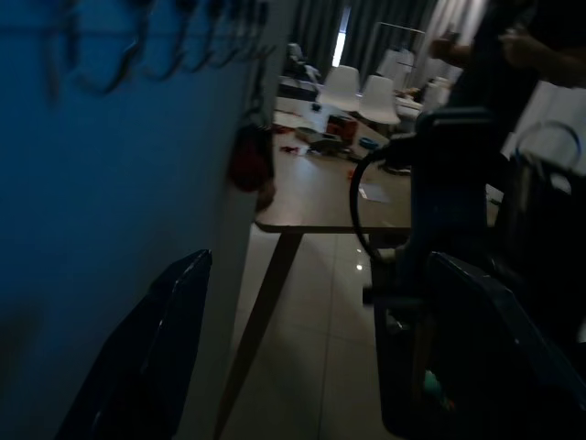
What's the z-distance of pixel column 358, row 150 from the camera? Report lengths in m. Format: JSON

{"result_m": 1.032}

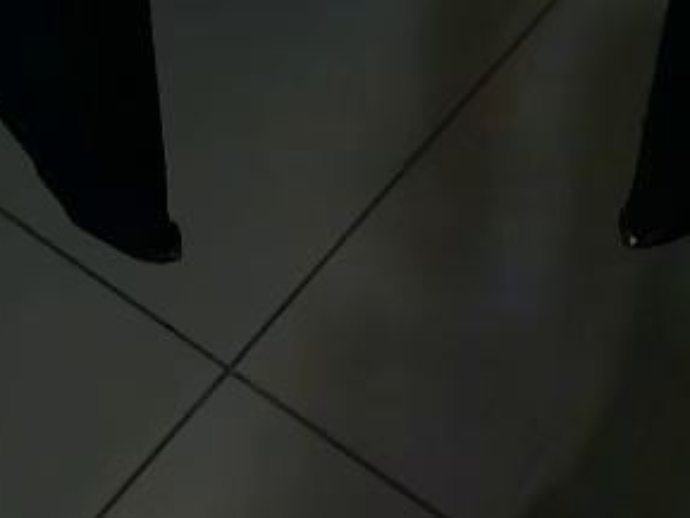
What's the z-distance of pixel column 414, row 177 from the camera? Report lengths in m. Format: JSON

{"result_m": 0.692}

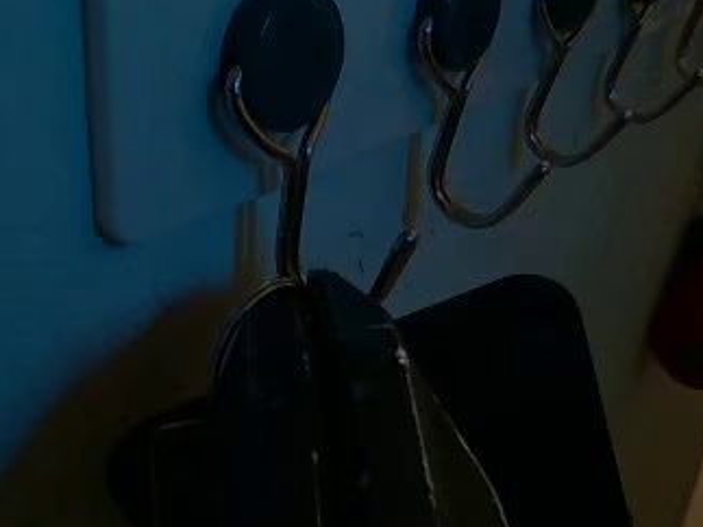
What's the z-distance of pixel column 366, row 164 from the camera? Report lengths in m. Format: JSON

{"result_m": 0.129}

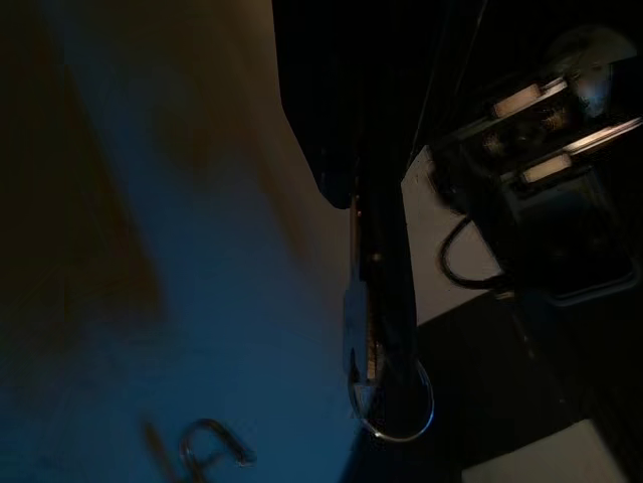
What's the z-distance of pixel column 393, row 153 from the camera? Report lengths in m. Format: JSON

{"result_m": 0.071}

